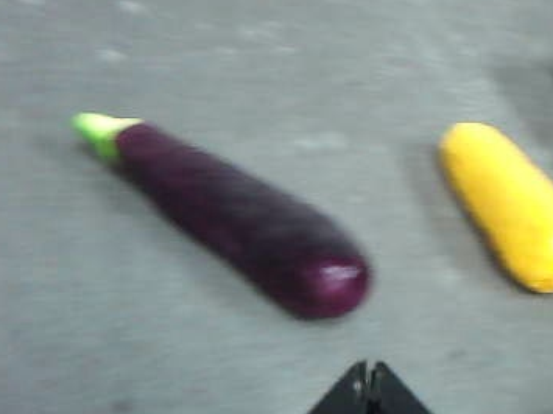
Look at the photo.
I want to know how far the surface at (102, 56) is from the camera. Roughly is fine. about 45 cm
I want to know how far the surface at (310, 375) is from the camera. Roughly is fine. about 29 cm
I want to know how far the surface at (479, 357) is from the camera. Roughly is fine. about 32 cm
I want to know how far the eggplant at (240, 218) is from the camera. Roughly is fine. about 32 cm
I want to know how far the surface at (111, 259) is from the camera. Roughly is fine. about 33 cm
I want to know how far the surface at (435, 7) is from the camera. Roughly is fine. about 61 cm
